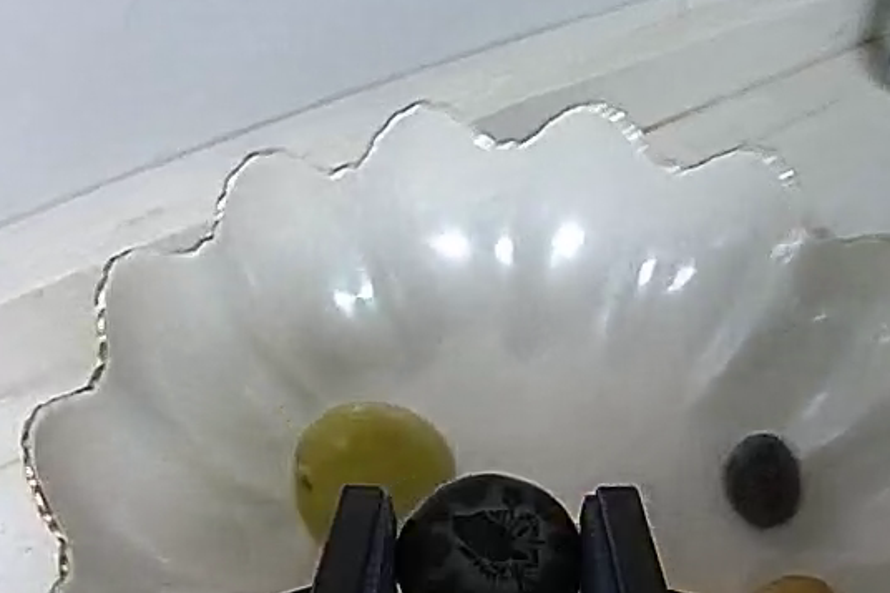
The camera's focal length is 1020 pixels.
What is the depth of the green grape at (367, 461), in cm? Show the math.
True size ≈ 4.4 cm
Opposite edges: (295, 480), (444, 441)
Size in pixels = √((444 - 295)² + (480 - 441)²) = 154 px
Depth = focal length × true size / size in pixels = 1020 × 4.4 / 154 = 29.1 cm
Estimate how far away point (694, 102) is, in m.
0.485
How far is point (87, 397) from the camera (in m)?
0.270
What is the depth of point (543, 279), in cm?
36.5
